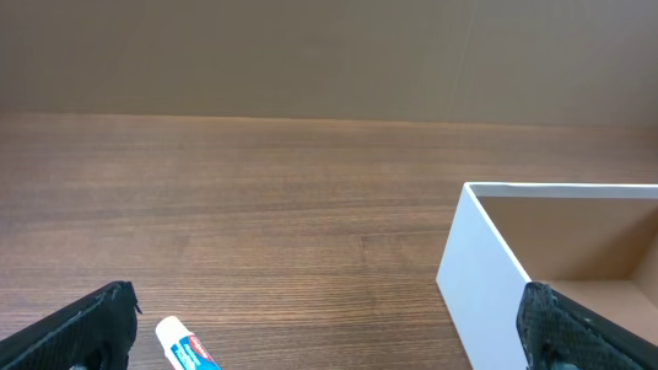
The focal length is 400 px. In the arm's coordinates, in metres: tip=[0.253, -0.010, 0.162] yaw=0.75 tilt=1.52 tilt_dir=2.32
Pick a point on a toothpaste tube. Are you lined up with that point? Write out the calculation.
Toothpaste tube: pixel (188, 354)
Going straight down, the gripper lands: below the image
Offset right in the image ~ -0.076 m
Offset up in the image ~ 0.090 m
Image right, in the arm's axes = (cos(yaw), sin(yaw)) = (cos(0.75), sin(0.75)) = (0.732, 0.682)
Image up, in the arm's axes = (-sin(yaw), cos(yaw)) = (-0.682, 0.732)
Move = offset right * image right + offset up * image up = -0.076 * (0.732, 0.682) + 0.090 * (-0.682, 0.732) = (-0.117, 0.014) m
Goal = tip + move = (0.253, -0.010) + (-0.117, 0.014) = (0.136, 0.004) m
Distance to move = sqrt((-0.117)**2 + 0.014**2) = 0.118 m
Lined up (within 0.02 m)? 0.118 >= 0.02, so no
